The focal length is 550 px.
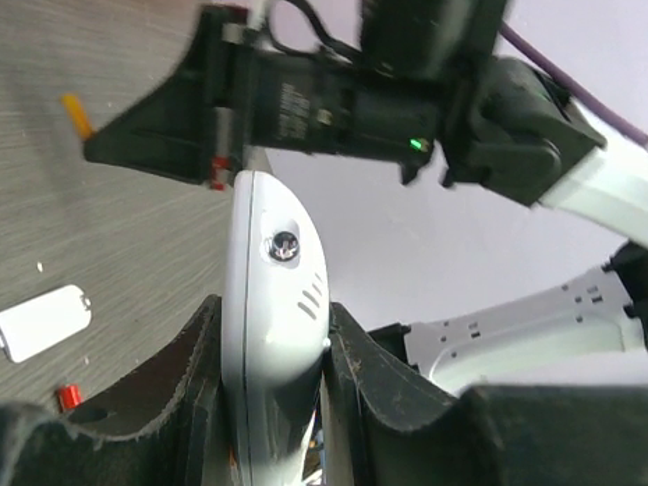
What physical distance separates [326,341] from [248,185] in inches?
1.41

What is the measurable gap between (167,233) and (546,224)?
0.559 metres

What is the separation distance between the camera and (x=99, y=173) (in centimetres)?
38.1

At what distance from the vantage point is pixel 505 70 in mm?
331

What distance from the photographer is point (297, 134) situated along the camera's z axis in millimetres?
308

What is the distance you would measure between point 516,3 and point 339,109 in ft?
1.782

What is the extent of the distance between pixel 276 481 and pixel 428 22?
224mm

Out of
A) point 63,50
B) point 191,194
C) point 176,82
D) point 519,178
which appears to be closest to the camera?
point 176,82

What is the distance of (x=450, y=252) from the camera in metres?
0.823

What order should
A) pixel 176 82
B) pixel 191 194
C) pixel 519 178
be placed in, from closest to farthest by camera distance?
pixel 176 82, pixel 519 178, pixel 191 194

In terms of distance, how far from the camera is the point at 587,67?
729mm

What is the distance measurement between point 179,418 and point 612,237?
82.5 centimetres

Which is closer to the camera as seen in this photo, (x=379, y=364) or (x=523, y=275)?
(x=379, y=364)

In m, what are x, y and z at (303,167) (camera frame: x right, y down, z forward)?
(-0.032, -0.112, 0.815)

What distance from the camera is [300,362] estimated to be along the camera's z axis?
10.4 centimetres

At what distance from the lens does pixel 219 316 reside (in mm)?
125

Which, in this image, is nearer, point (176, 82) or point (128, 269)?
point (176, 82)

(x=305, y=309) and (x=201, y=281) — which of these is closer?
(x=305, y=309)

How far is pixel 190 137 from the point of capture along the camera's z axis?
1.023ft

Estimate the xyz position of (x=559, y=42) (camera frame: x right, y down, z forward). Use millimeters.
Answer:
(305, -261, 727)

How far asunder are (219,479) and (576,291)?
0.450m

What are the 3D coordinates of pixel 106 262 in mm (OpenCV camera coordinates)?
(-147, 13, 361)

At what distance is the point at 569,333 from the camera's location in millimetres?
468
